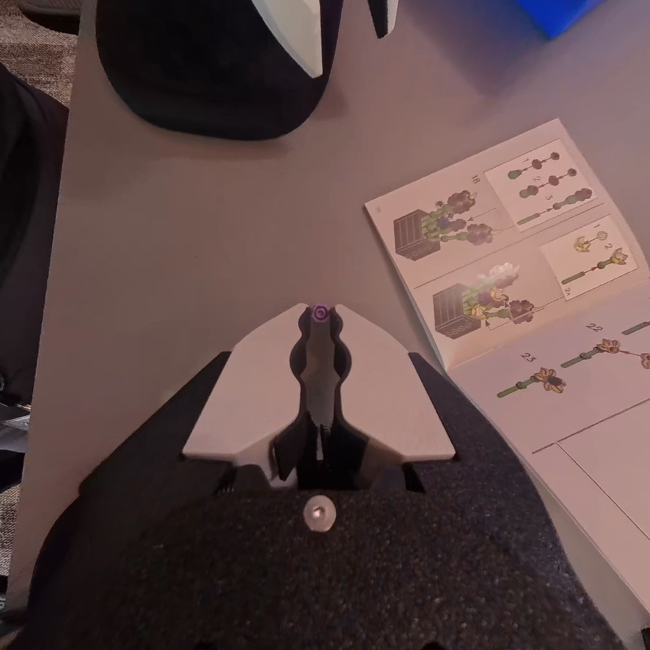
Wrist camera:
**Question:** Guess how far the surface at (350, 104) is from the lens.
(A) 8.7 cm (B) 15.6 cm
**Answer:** (B)

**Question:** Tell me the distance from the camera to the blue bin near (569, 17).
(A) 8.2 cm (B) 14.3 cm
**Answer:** (B)

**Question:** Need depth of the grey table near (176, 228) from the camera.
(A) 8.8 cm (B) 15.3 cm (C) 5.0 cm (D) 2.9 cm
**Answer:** (B)

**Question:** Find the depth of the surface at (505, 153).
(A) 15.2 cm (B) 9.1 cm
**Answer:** (A)

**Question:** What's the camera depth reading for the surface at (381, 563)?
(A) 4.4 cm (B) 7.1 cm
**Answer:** (A)

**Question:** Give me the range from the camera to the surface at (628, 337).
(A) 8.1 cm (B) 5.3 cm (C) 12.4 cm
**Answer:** (C)

